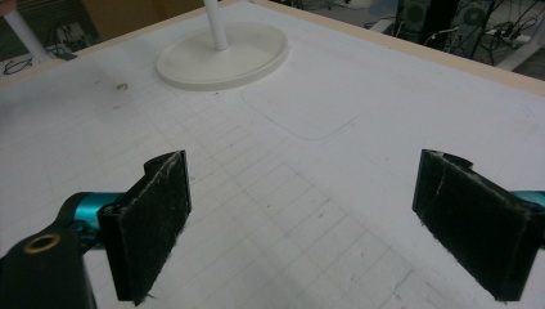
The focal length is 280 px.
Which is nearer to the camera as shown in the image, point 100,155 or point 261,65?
point 100,155

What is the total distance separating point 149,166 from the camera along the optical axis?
3.34 inches

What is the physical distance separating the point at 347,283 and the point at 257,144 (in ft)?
0.52

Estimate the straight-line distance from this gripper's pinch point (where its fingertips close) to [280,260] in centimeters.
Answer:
11.6

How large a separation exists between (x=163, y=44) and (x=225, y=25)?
11.9cm

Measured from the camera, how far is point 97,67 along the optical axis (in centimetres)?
47.0

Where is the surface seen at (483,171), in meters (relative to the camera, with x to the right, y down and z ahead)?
(0.182, 0.016, 0.239)

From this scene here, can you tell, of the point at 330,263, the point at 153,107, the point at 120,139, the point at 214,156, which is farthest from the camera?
the point at 153,107

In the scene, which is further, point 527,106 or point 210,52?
point 210,52

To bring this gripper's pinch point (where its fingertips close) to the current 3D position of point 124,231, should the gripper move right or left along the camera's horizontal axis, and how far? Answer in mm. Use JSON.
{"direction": "left", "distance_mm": 42}

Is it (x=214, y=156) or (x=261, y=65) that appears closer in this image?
(x=214, y=156)

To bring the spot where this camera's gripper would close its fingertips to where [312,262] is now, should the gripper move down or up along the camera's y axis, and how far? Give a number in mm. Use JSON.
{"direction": "down", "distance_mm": 71}

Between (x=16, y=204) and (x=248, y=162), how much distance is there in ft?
0.76

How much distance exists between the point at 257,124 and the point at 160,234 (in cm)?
24.6

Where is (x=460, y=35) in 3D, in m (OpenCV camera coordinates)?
(0.944, -0.593, 1.390)

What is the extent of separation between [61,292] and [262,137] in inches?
10.20

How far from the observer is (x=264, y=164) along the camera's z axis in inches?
10.72

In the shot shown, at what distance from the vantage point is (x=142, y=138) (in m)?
0.32

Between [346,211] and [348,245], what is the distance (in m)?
0.03

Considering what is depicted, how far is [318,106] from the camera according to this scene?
32.8 centimetres

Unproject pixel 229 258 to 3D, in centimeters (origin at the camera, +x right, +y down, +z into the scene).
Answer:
(-3.2, 7.8, 20.9)

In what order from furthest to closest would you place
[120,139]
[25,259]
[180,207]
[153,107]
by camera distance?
1. [153,107]
2. [120,139]
3. [180,207]
4. [25,259]

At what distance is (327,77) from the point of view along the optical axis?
370 millimetres

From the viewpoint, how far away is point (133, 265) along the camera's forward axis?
0.215ft

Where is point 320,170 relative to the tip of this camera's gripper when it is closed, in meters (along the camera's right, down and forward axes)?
(0.036, 0.009, 0.146)

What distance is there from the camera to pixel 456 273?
18.4 centimetres

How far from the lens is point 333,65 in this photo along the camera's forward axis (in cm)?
39.1
